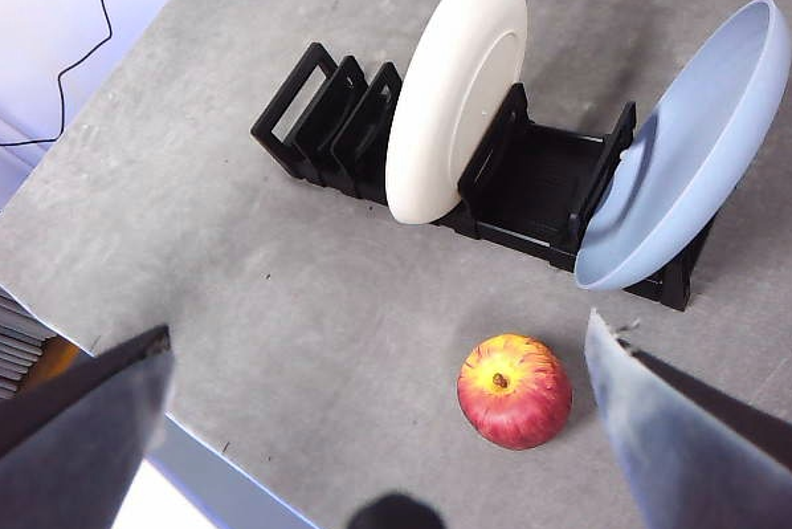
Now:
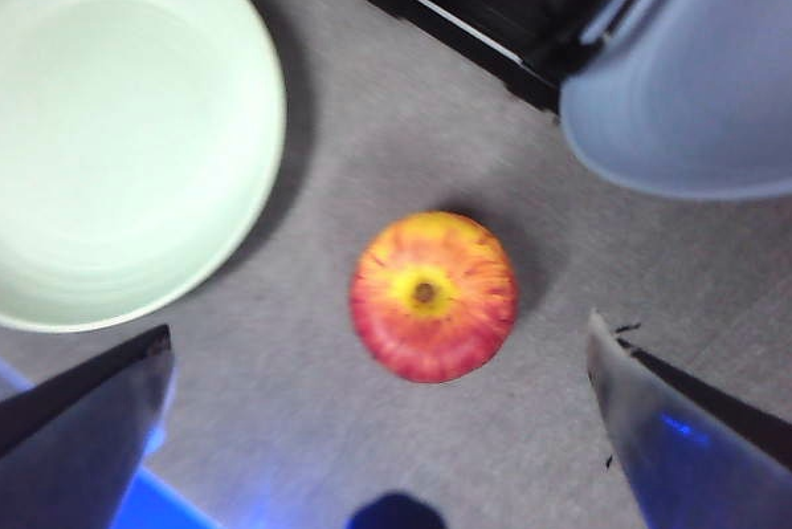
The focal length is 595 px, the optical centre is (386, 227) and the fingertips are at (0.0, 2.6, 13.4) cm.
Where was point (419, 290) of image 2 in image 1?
[494, 377]
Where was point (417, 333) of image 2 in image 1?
[497, 403]
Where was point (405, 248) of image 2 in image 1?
[483, 354]
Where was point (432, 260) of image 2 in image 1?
[499, 358]
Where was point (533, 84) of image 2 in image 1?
[562, 257]
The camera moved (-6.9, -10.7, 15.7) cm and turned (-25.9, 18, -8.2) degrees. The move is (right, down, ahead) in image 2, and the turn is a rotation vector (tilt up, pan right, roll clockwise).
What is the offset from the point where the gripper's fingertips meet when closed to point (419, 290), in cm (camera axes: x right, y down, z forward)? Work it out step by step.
Same point in image 1: (494, 377)
Lens distortion: small
Without the rotation = (494, 377) rotated by (25.9, -18, 8.2) degrees = (300, 102)
Parallax in y = 102 − 290 = -188 px
Pixels from centre = 102 − 227 = -125 px
Depth = (focal length × move down − pixels from centre × move ahead) ÷ parallax = (595 × (-10.7) − (-125) × 15.7) ÷ (-188) = (-6366.5 − (-1962.5)) ÷ (-188) = -4404 ÷ (-188) = 23.4 cm
Right of the camera = (x − centre x) × depth ÷ focal length = (419 − 386) × 23.4 ÷ 595 = 1.3 cm
Down from the camera = (y − centre y) × depth ÷ focal length = (290 − 227) × 23.4 ÷ 595 = 2.5 cm
Offset = (right, down, depth) − fingertips = (1.3, 2.5, 23.4) − (0.0, 2.6, 13.4) = (1.3, -0.1, 10.0) cm
Between the fingers? no
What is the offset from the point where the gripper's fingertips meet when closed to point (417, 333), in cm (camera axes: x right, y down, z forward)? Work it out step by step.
Same point in image 1: (497, 403)
Lens distortion: small
Without the rotation = (497, 403) rotated by (25.9, -18, 8.2) degrees = (299, 127)
Parallax in y = 127 − 333 = -206 px
Pixels from centre = 127 − 227 = -100 px
Depth = (focal length × move down − pixels from centre × move ahead) ÷ parallax = (595 × (-10.7) − (-100) × 15.7) ÷ (-206) = (-6366.5 − (-1570)) ÷ (-206) = -4796.5 ÷ (-206) = 23.3 cm
Right of the camera = (x − centre x) × depth ÷ focal length = (417 − 386) × 23.3 ÷ 595 = 1.2 cm
Down from the camera = (y − centre y) × depth ÷ focal length = (333 − 227) × 23.3 ÷ 595 = 4.2 cm
Offset = (right, down, depth) − fingertips = (1.2, 4.2, 23.3) − (0.0, 2.6, 13.4) = (1.2, 1.6, 9.9) cm
Between the fingers? no
